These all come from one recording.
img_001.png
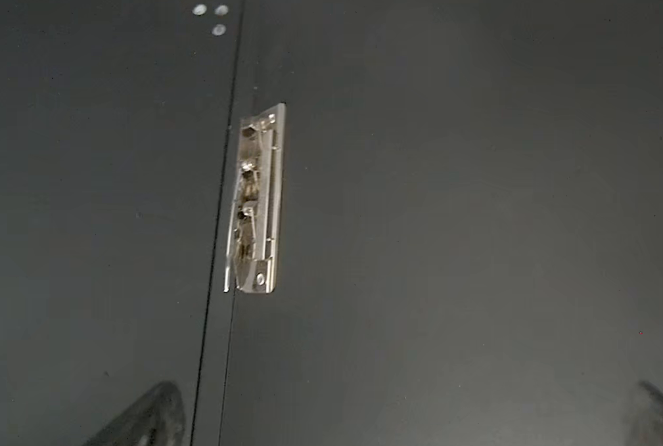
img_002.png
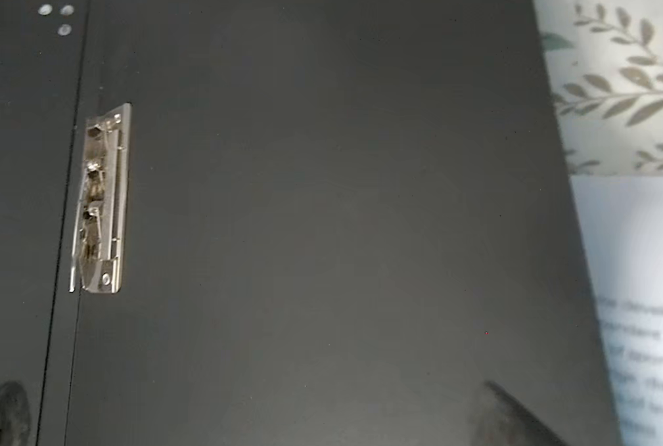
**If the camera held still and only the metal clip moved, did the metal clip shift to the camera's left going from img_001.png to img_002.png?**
Yes

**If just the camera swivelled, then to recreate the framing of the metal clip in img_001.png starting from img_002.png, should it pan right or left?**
Left

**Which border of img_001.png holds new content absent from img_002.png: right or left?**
Left

